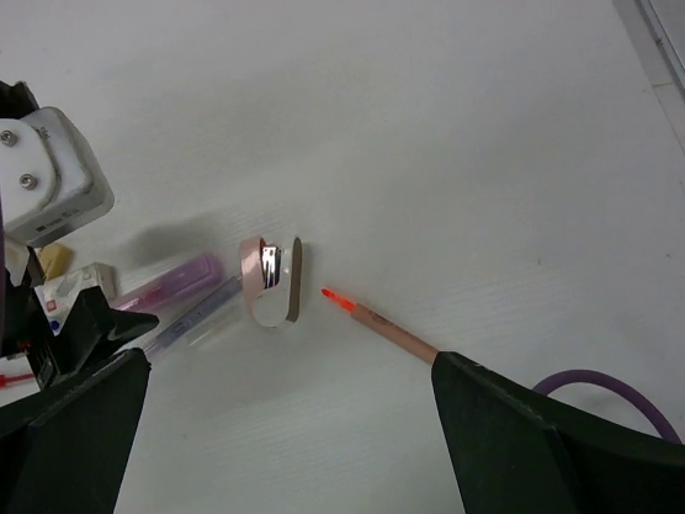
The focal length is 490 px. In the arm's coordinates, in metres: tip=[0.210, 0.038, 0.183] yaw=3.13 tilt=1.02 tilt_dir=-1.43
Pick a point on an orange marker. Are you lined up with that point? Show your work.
Orange marker: pixel (360, 313)
Going straight down, the gripper lands at: (358, 363)
Gap right in the picture: about 0.004 m
Gap up in the picture: about 0.033 m
Picture right, in the arm's axes = (cos(yaw), sin(yaw)) = (cos(3.13), sin(3.13)) = (-1.000, 0.012)
Picture up, in the arm's axes = (-sin(yaw), cos(yaw)) = (-0.012, -1.000)
Move = gap right * picture right + gap up * picture up = 0.004 * (-1.000, 0.012) + 0.033 * (-0.012, -1.000) = (-0.004, -0.033) m
Goal = tip + move = (0.210, 0.038) + (-0.004, -0.033) = (0.206, 0.005) m
Distance to move = sqrt((-0.004)^2 + (-0.033)^2) = 0.033 m
Lined up (within 0.02 m)? 0.033 >= 0.02, so no
